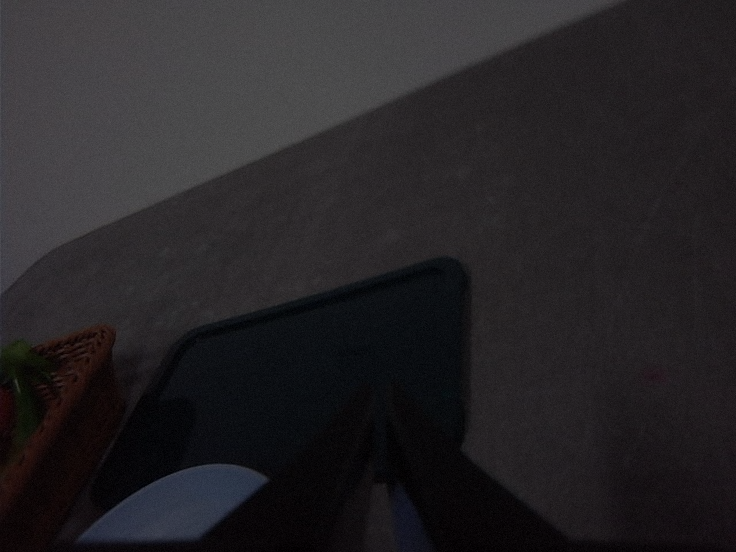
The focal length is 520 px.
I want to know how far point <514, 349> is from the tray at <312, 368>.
Around 134 millimeters, point to point.
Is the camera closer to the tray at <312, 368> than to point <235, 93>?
yep
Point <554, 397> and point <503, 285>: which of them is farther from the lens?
Point <503, 285> is deeper.
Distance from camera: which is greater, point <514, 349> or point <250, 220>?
Probably point <250, 220>.
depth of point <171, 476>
That's 292 millimeters.
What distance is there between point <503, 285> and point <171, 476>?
Approximately 224 millimeters.
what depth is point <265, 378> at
359 millimeters or so.
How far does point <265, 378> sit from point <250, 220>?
Close to 305 millimeters.
